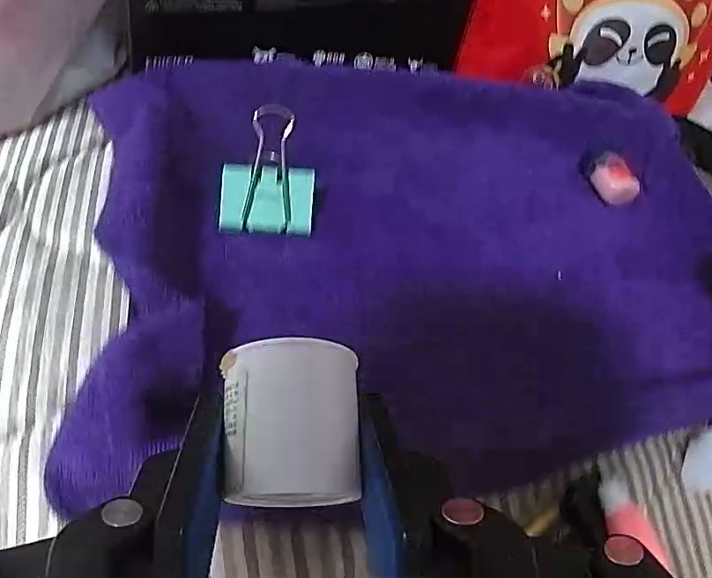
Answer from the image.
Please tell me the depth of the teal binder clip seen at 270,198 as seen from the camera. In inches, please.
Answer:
roughly 9 inches
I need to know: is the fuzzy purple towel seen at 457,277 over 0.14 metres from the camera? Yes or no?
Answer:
yes
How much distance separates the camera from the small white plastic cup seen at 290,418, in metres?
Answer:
roughly 0.10 metres
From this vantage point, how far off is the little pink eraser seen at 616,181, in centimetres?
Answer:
roughly 30 centimetres
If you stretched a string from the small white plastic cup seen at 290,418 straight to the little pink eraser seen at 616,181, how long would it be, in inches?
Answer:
roughly 11 inches
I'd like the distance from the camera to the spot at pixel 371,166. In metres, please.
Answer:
roughly 0.28 metres
